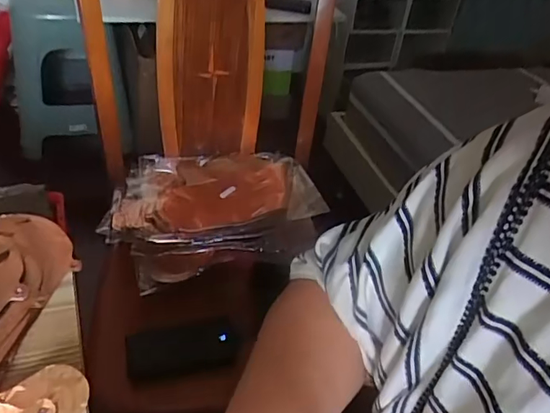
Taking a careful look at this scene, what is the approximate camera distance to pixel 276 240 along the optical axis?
848 millimetres

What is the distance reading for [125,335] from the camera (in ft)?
2.622

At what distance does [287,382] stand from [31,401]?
16.8 cm

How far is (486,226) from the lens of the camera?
0.820 ft

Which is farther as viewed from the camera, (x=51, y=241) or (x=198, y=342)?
(x=198, y=342)

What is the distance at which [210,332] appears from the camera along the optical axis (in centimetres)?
81.0

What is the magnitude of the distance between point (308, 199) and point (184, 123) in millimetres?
295

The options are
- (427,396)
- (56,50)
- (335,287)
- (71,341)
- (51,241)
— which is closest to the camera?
(427,396)

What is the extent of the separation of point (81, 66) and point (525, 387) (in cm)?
226.6

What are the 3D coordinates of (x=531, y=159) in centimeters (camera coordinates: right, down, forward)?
(12.2, -2.2, 24.3)

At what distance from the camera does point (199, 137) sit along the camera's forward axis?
1038mm

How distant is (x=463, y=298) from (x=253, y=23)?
85.2 centimetres

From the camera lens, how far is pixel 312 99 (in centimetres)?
103.6

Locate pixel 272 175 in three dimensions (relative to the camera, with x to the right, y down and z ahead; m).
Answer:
(-0.004, -0.059, 0.977)

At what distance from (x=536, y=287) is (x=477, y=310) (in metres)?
0.033

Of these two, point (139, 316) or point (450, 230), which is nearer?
point (450, 230)

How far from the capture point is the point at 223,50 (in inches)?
40.86

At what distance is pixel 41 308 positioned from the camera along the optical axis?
403mm

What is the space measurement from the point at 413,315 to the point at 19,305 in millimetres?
303

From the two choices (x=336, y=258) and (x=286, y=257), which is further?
(x=286, y=257)

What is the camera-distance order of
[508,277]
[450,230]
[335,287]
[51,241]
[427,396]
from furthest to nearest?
[51,241] > [335,287] > [427,396] > [450,230] > [508,277]

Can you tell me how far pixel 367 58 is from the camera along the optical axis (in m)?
2.704

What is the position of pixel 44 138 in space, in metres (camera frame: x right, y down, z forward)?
(-0.889, -0.261, 1.960)
